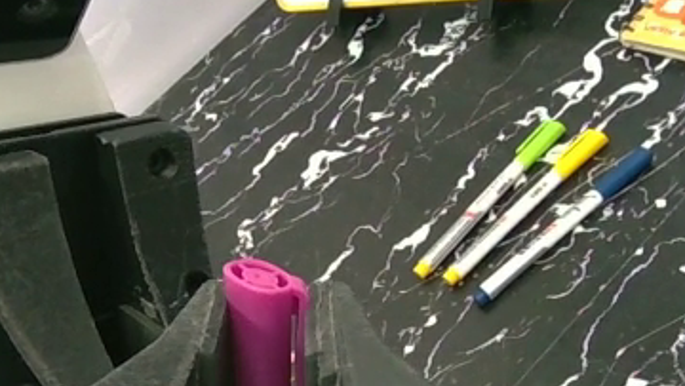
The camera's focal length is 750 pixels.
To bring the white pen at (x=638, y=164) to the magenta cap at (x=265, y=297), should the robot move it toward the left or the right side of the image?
Left.

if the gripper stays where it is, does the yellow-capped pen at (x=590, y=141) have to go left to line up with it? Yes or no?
Yes.

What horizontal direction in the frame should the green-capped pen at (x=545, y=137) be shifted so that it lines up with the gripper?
Left.

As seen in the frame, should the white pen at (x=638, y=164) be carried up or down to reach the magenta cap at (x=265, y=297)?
Down.

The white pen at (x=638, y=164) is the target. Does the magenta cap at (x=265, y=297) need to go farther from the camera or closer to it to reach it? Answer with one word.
Farther.

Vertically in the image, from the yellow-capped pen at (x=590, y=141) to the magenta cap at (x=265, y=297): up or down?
Down.

